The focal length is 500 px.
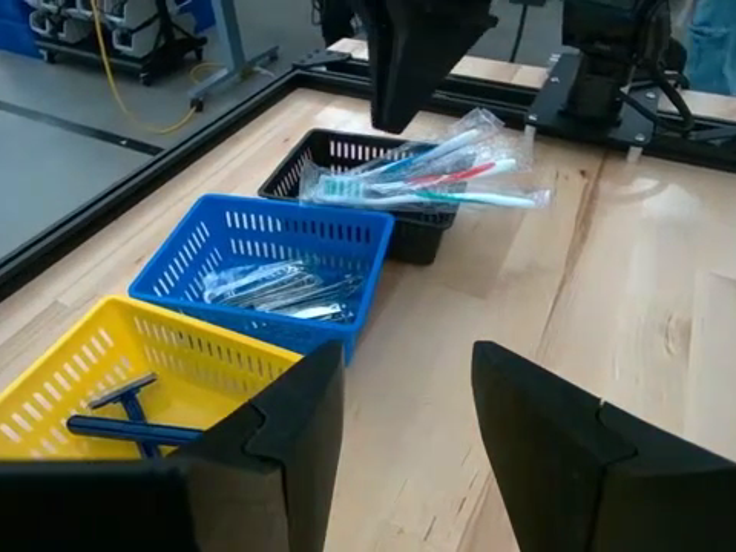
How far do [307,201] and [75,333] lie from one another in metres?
0.18

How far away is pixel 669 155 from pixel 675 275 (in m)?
0.18

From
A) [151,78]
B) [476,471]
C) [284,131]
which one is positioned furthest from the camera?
[151,78]

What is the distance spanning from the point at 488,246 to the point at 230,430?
14.75 inches

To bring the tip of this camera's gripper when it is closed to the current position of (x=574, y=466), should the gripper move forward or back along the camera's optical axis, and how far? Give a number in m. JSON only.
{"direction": "back", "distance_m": 0.046}

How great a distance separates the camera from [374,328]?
0.36 metres

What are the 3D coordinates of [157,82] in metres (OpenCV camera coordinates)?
(-1.213, -1.116, 2.848)

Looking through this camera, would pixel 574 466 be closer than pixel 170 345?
Yes

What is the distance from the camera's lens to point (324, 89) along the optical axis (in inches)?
25.57

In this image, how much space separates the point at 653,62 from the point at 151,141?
232.1cm

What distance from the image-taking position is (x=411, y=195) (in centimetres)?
37.0

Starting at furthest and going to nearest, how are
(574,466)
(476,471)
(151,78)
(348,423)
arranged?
(151,78) > (348,423) > (476,471) > (574,466)

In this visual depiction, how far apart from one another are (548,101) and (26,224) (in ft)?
6.68

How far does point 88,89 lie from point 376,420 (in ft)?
10.43

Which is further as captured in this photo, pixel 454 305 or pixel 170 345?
pixel 454 305

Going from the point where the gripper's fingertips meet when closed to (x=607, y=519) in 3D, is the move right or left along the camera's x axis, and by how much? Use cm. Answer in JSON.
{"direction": "right", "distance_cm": 1.8}

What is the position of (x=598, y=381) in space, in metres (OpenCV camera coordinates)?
(0.150, 0.068, 0.320)

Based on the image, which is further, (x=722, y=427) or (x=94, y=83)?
(x=94, y=83)

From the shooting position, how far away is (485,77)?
2.141 feet

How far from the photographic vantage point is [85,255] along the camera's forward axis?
0.43 metres

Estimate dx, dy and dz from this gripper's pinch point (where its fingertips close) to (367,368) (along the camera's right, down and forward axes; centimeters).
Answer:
(-1.0, 4.2, 22.3)

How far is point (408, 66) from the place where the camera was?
10.72 inches

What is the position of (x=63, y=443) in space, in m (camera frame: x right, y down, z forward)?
(-0.177, 0.098, 0.285)

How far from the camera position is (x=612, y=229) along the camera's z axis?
0.43 meters

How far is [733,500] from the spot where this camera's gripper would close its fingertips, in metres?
0.07

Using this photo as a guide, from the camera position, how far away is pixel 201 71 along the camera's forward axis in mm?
2945

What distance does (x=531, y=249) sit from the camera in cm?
41.4
